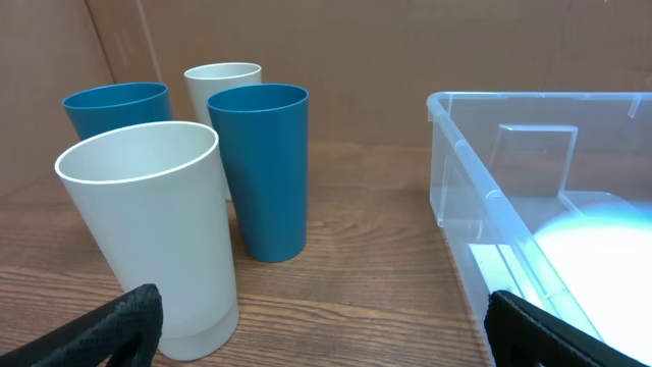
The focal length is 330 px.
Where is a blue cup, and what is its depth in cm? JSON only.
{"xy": [259, 111], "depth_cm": 25.5}
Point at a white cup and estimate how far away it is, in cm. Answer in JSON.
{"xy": [170, 204], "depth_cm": 18.2}
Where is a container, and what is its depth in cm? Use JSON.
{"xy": [542, 171], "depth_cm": 41.6}
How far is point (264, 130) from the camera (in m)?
0.26
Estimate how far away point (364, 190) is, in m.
0.47
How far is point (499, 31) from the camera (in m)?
0.49
